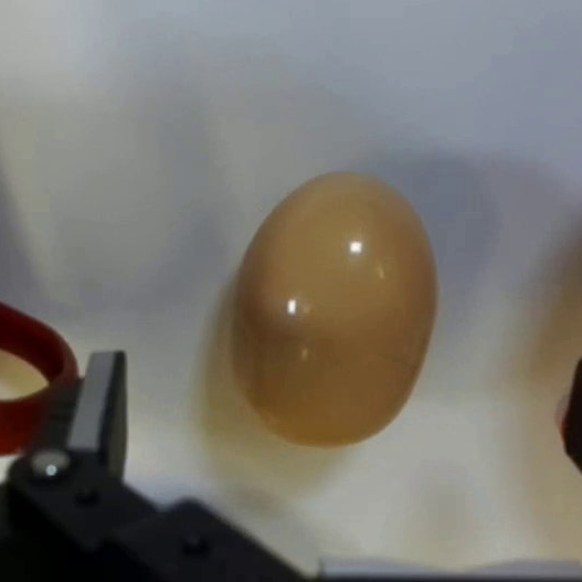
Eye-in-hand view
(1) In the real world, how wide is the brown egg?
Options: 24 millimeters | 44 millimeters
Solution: 44 millimeters
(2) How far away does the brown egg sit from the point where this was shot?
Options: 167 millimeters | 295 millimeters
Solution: 167 millimeters
